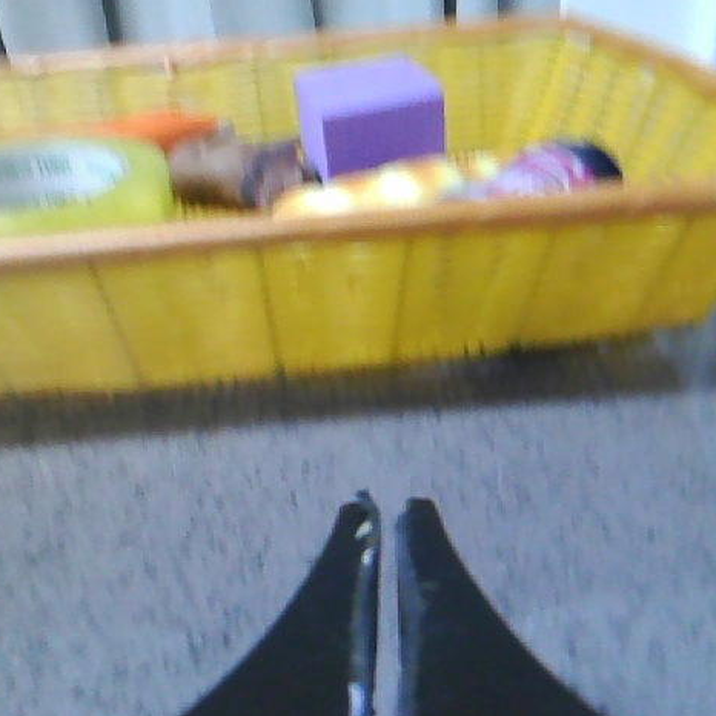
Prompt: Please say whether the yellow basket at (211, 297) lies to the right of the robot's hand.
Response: no

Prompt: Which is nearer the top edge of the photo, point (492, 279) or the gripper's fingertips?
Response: point (492, 279)

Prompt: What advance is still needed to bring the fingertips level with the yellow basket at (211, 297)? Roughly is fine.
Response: 4 inches

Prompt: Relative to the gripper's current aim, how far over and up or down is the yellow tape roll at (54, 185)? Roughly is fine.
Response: left 6 inches; up 1 inch

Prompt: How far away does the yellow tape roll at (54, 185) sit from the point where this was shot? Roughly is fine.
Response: 13 inches

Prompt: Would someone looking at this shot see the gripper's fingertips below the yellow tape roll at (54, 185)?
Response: yes

